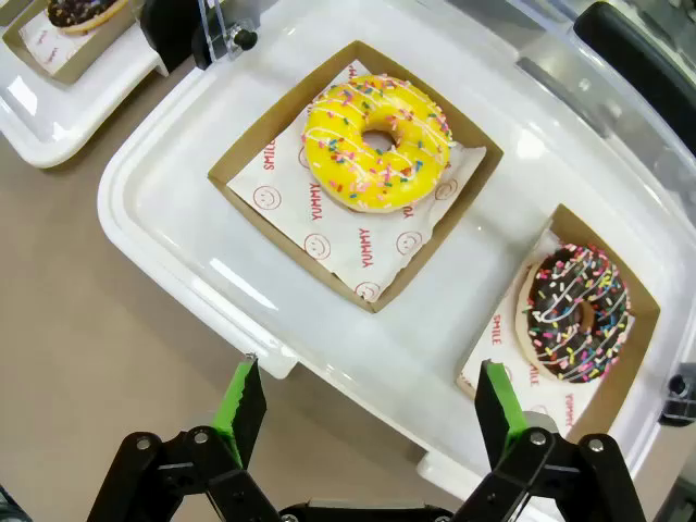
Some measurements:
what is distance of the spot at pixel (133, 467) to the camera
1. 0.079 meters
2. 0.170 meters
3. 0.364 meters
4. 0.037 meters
1
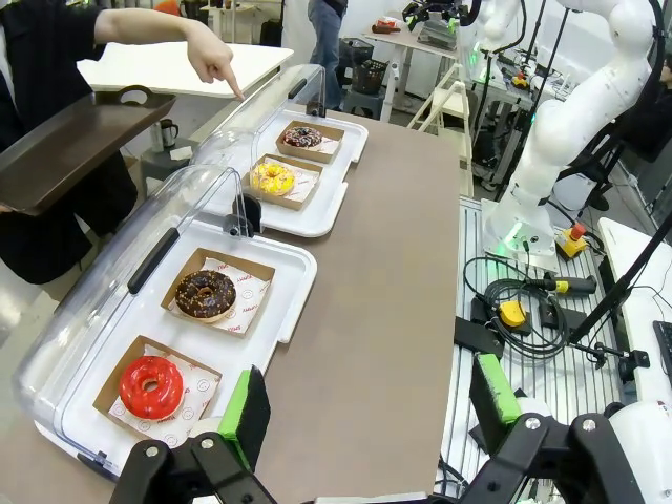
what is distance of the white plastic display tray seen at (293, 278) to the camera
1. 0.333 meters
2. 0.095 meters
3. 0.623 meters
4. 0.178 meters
3
